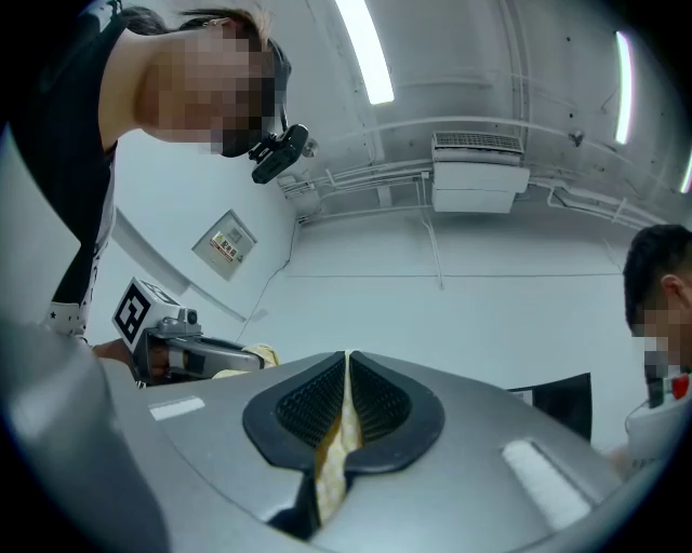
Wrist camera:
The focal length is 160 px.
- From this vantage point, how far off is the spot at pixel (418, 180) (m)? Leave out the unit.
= 1.59
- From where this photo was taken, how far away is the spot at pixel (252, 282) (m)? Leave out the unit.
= 1.59
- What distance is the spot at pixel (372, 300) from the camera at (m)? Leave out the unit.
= 1.37
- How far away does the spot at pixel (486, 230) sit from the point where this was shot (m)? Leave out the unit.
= 1.43
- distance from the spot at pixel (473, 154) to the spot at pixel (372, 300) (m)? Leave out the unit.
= 1.60
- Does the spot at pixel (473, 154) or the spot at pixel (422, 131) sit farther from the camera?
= spot at pixel (422, 131)
